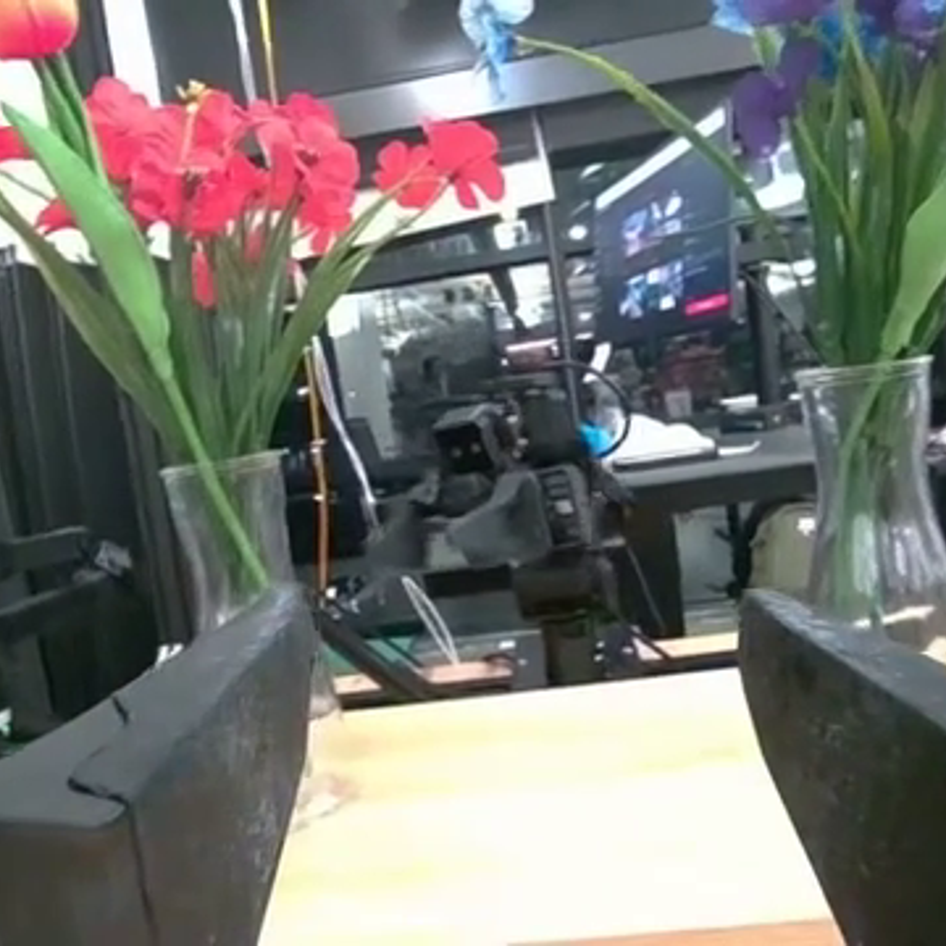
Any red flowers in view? yes
